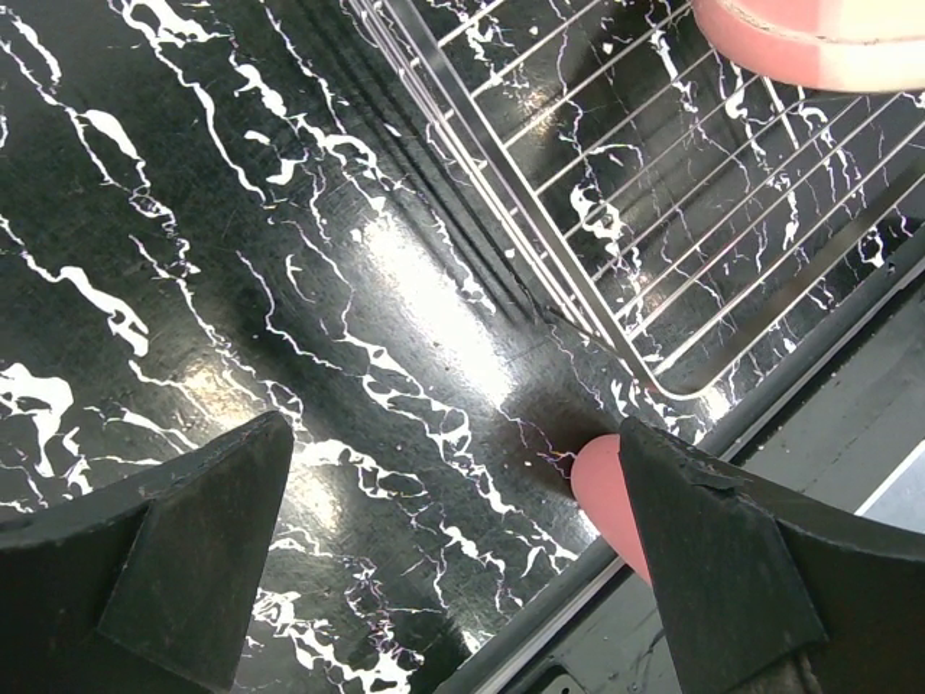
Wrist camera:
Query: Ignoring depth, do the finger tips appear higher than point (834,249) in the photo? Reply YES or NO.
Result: NO.
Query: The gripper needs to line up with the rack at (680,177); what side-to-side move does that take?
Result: 6 in right.
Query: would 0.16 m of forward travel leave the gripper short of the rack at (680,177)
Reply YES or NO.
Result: YES
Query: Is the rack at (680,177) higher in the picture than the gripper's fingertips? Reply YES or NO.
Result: YES.
